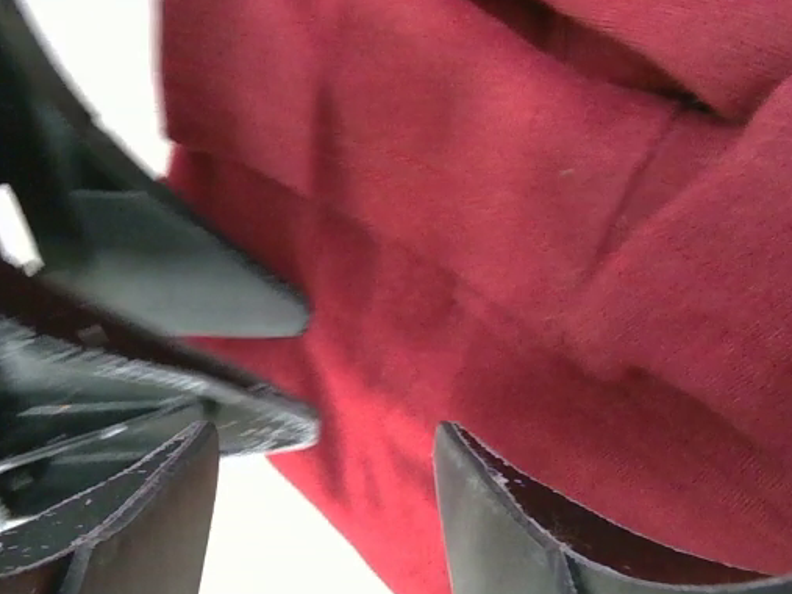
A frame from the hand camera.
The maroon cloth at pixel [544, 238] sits 12cm from the camera.
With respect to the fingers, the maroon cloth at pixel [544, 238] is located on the right.
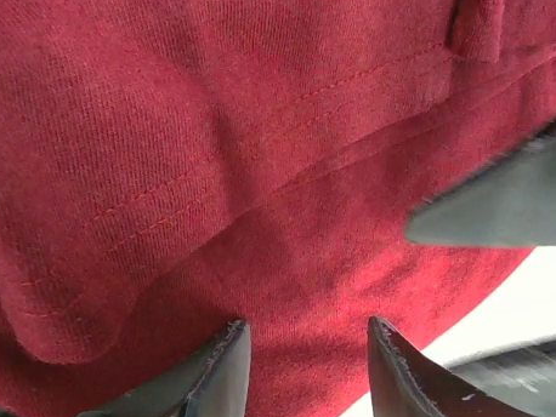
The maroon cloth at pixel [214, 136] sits 11cm from the camera.
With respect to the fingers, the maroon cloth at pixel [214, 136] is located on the left.
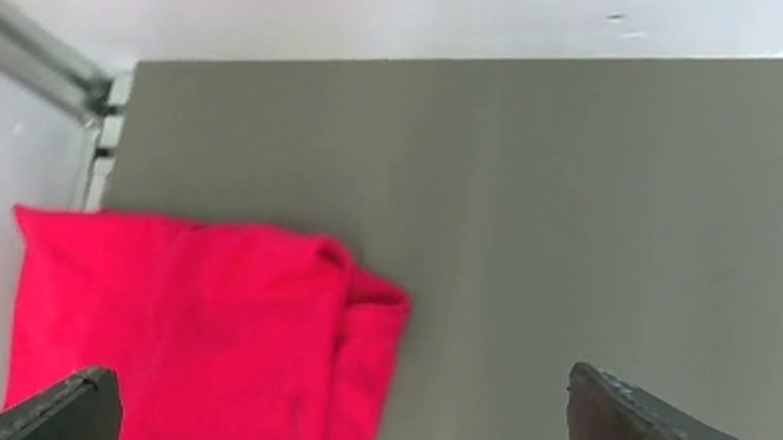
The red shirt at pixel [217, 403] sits 39cm from the camera.
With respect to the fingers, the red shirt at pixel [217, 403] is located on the left.
